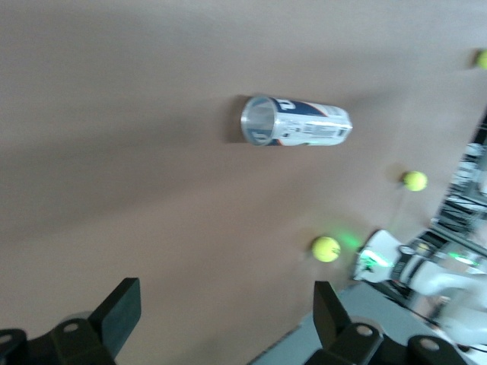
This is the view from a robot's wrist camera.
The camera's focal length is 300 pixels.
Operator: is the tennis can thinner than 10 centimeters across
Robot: Yes.
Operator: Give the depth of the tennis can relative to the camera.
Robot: 45.1 centimeters.
